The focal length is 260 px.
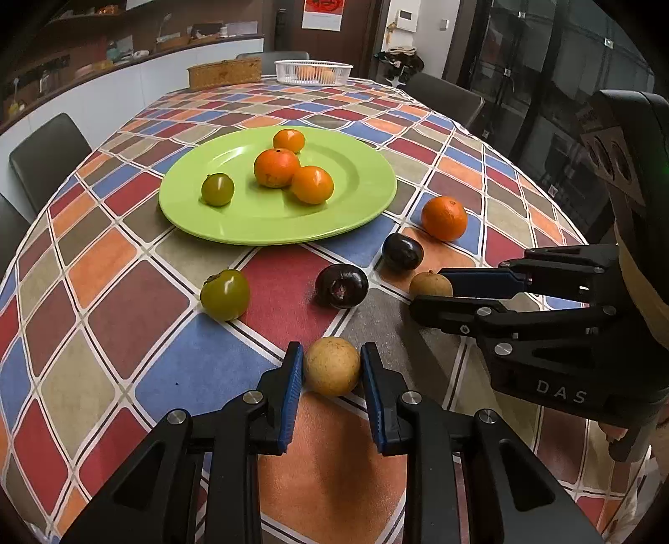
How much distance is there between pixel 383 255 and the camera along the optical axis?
0.548ft

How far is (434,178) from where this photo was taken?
278 mm

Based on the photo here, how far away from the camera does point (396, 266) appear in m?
0.164

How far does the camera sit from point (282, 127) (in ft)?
0.913

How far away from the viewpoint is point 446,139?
0.409 m

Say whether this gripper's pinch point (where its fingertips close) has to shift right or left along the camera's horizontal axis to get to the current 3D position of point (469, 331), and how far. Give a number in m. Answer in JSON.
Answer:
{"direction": "right", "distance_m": 0.065}

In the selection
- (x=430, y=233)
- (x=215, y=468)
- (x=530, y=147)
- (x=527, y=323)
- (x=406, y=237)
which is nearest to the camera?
(x=215, y=468)

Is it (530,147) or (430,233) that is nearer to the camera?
(430,233)

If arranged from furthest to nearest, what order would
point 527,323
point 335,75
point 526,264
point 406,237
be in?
1. point 335,75
2. point 406,237
3. point 526,264
4. point 527,323

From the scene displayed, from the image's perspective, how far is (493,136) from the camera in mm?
1229

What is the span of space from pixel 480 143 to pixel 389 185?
446 mm

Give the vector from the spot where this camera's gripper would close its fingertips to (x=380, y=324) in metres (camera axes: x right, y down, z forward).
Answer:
(0.029, -0.011, 0.018)

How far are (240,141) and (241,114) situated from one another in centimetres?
19.3

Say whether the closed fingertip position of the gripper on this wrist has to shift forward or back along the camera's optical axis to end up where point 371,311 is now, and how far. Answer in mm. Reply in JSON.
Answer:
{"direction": "forward", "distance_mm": 23}

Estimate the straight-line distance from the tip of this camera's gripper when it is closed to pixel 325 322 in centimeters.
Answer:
2.0

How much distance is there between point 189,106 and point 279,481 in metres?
0.720

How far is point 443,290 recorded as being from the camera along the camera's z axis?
0.140m

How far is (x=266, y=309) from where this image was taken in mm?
146

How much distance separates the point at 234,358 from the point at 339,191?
6.48 inches

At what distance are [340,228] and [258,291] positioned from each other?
0.066 meters

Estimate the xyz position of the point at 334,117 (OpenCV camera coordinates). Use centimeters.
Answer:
(0.5, -29.4, 38.6)

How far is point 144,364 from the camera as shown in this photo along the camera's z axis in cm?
11.3

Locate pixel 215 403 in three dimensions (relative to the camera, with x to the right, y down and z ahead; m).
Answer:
(-0.058, 0.059, 0.109)

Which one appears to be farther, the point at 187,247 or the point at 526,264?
the point at 187,247

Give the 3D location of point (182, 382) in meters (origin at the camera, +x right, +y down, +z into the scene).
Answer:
(-0.079, 0.051, 0.112)

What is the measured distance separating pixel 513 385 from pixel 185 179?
0.893 feet

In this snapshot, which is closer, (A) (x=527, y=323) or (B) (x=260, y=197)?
(A) (x=527, y=323)
